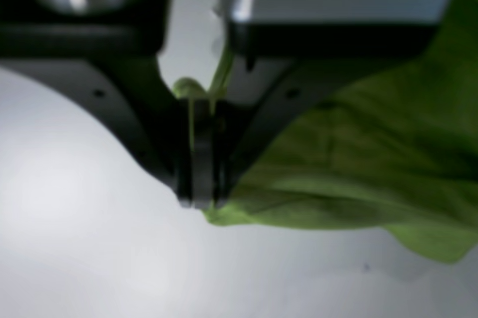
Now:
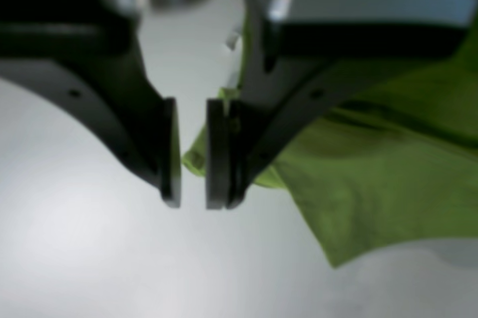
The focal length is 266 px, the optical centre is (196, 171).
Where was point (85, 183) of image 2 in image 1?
[66, 136]
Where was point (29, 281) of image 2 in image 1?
[13, 227]
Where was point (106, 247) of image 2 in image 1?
[89, 195]
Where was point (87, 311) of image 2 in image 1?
[72, 252]
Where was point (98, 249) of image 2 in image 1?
[80, 198]
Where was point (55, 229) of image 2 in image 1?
[37, 179]
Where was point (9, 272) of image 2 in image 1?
out of view
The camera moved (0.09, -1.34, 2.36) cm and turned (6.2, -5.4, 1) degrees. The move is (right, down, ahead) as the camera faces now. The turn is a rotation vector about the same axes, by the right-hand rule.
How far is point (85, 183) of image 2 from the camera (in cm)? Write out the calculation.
Match in image 1: (66, 136)
Lens distortion: small
With the camera's turn undone = (66, 136) rotated by (-6.2, 5.4, -1) degrees = (96, 168)
Disparity in y = 168 − 183 = -15 px
Pixels from centre = 168 − 171 = -3 px
Depth = (focal length × move down − pixels from centre × move ahead) ÷ disparity = (266 × (-1.34) − (-3) × 2.36) ÷ (-15) = (-356.44 − (-7.08)) ÷ (-15) = -349.36 ÷ (-15) = 23.3 cm
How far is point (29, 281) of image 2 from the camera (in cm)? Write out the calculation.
Match in image 1: (13, 227)
Lens distortion: small
With the camera's turn undone = (13, 227) rotated by (-6.2, 5.4, -1) degrees = (44, 257)
Disparity in y = 257 − 281 = -24 px
Pixels from centre = 257 − 171 = 86 px
Depth = (focal length × move down − pixels from centre × move ahead) ÷ disparity = (266 × (-1.34) − 86 × 2.36) ÷ (-24) = (-356.44 − 202.96) ÷ (-24) = -559.4 ÷ (-24) = 23.3 cm
